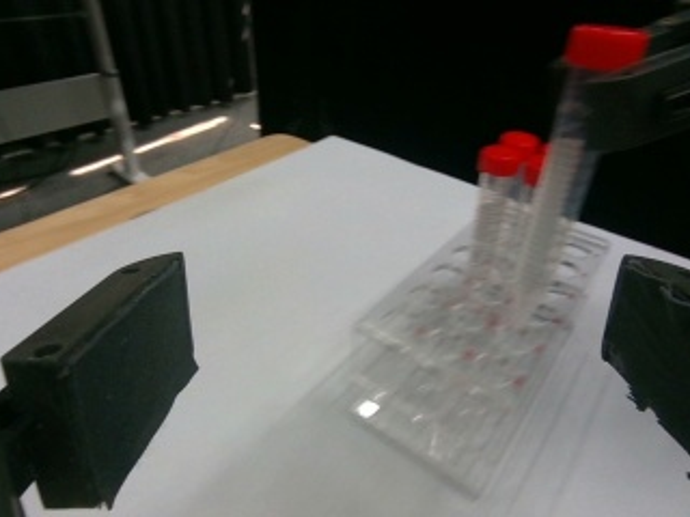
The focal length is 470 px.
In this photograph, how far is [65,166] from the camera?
183.7 centimetres

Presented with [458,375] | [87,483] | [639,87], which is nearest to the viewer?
[87,483]

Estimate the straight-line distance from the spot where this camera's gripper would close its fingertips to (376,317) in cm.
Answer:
11.3

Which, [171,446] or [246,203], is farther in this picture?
[246,203]

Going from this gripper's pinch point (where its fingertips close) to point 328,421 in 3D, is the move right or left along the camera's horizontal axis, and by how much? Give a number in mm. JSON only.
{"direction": "left", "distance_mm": 21}

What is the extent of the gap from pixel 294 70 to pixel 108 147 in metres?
1.049

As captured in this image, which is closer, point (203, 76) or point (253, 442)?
point (253, 442)

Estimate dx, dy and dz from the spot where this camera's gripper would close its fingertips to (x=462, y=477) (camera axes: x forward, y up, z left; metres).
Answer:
(0.118, -0.102, -0.047)

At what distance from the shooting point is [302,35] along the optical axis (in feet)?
4.284

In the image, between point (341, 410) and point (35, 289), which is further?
point (35, 289)

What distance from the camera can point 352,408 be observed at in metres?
0.266

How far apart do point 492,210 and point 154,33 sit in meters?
2.220

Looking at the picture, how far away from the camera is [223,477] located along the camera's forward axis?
9.10 inches

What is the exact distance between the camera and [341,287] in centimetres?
35.2

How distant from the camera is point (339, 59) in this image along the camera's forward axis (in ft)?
4.150

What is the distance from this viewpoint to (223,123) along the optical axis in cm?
224.0

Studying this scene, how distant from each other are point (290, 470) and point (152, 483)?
0.067 meters

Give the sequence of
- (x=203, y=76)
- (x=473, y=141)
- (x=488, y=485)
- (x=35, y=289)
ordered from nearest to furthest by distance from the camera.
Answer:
(x=488, y=485), (x=35, y=289), (x=473, y=141), (x=203, y=76)

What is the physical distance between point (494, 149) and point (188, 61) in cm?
230.0

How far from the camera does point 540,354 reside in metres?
0.211

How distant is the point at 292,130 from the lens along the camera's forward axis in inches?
60.21

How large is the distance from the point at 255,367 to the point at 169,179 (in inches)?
12.49

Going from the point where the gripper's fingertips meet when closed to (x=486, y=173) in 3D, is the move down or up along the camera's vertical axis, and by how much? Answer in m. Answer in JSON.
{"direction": "up", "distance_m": 0.054}

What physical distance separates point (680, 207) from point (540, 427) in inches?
25.07

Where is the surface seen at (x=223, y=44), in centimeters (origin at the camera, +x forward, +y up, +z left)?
(231.3, 105.9, 60.0)

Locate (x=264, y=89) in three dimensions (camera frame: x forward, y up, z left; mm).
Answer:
(1467, 530, 253)

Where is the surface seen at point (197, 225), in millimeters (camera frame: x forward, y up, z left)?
(418, 30, 131)
